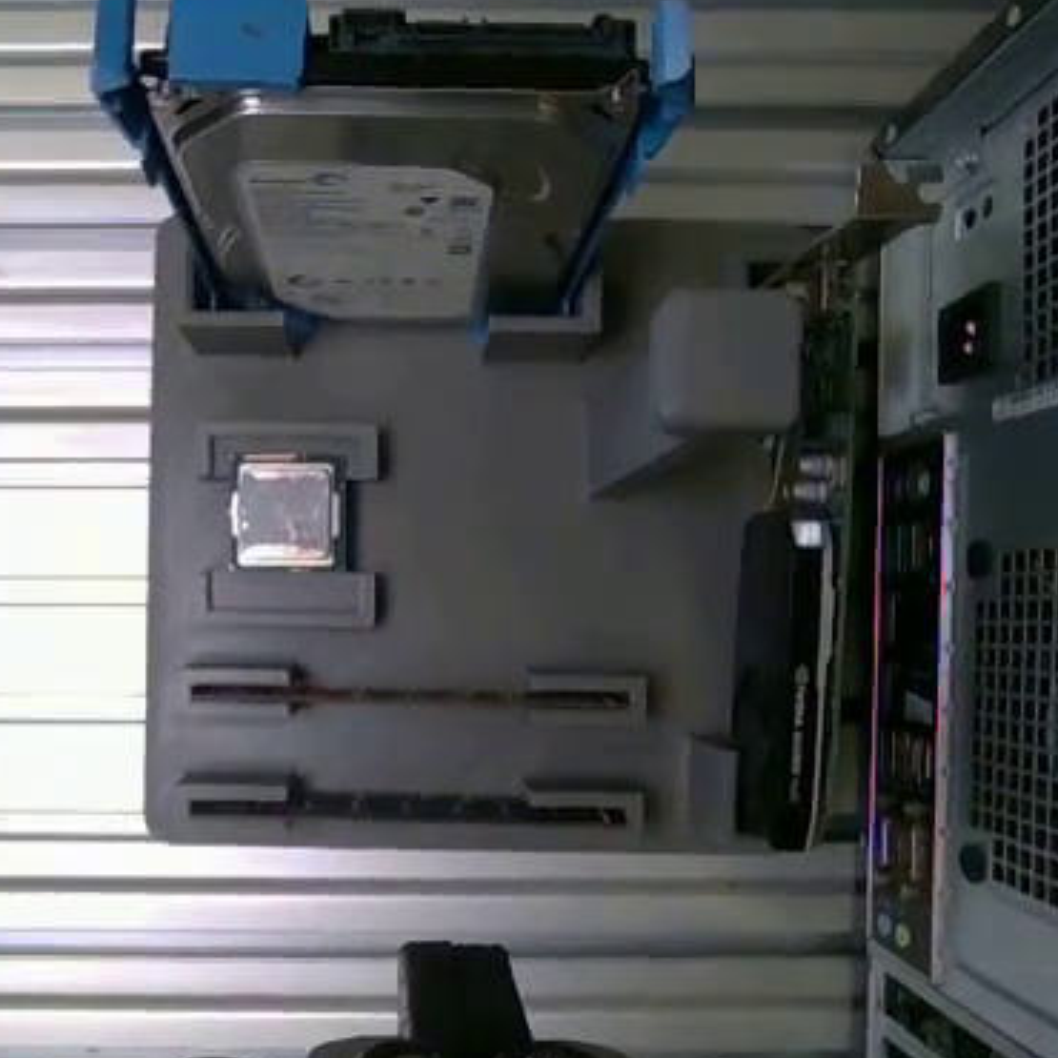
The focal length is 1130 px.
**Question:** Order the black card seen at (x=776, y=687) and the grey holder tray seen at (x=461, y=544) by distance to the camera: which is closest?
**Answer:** the black card

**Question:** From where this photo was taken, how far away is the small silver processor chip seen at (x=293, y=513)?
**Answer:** 14.0 in

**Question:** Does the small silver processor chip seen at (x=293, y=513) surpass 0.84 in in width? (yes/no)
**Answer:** yes

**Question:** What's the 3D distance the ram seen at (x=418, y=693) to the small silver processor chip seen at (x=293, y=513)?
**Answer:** 2.8 in

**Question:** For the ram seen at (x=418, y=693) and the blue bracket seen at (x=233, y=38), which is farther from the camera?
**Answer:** the ram

